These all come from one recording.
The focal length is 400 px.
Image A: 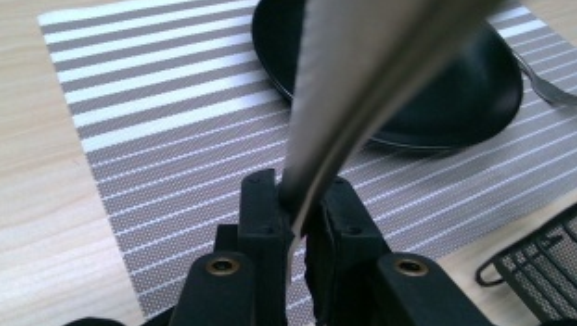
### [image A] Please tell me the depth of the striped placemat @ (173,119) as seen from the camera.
27.3 centimeters.

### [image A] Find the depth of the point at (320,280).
8.7 centimeters.

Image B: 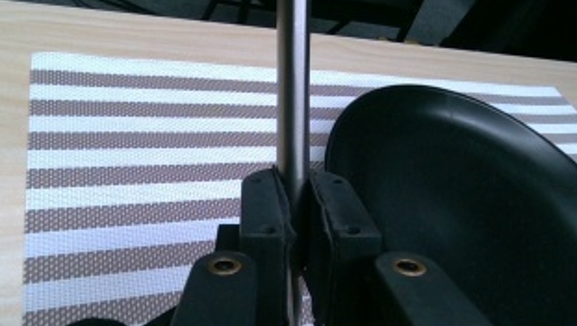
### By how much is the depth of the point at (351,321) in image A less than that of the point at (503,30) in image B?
131.5 centimeters.

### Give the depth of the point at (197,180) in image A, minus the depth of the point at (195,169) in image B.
3.8 centimeters.

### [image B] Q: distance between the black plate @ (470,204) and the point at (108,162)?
21.2 centimeters.

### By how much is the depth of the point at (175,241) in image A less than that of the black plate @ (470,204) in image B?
3.4 centimeters.

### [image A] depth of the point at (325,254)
8.4 centimeters.

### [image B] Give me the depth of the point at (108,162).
19.4 centimeters.

